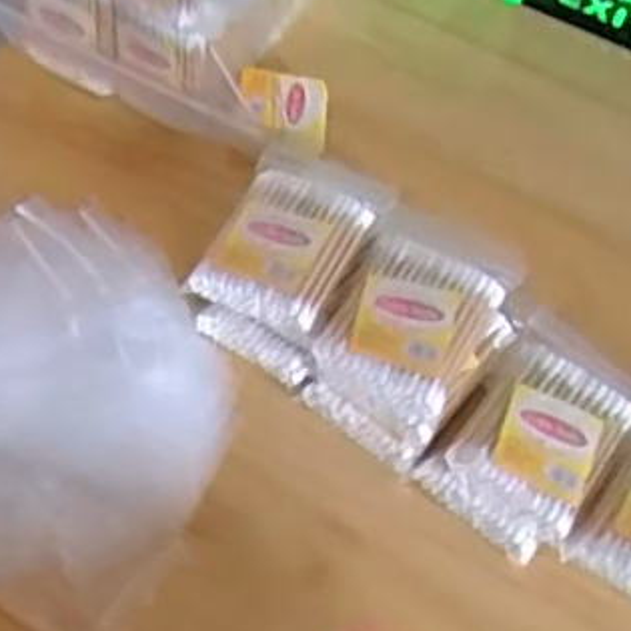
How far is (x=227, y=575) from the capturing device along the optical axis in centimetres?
48.5

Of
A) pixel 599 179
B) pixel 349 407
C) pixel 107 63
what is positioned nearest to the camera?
pixel 349 407

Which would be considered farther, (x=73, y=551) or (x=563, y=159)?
(x=563, y=159)

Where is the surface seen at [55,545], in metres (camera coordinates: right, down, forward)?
(-0.105, 0.093, 0.468)

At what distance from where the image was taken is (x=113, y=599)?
0.46 meters

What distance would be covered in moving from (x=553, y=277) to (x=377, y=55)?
164 mm

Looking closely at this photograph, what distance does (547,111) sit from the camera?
686 millimetres

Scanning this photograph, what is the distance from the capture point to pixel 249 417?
525mm

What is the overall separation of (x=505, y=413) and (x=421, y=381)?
0.04 m

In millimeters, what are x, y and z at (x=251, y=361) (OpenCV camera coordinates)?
(-30, 21, 544)

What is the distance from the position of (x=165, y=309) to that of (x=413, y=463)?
12.7 centimetres

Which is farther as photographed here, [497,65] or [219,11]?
[497,65]

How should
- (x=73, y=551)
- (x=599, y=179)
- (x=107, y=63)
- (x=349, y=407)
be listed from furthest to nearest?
(x=599, y=179)
(x=107, y=63)
(x=349, y=407)
(x=73, y=551)

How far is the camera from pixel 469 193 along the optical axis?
0.65 metres

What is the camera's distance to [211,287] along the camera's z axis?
1.684 feet

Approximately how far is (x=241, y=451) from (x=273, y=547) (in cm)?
4.5

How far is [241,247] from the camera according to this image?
1.706 feet

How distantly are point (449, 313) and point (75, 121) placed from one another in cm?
22.8

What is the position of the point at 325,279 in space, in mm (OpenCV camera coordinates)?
(4, -15, 517)

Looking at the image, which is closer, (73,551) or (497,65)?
(73,551)

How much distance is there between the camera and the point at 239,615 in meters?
0.47

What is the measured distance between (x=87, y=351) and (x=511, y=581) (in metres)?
0.20

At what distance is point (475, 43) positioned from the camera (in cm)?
70.6
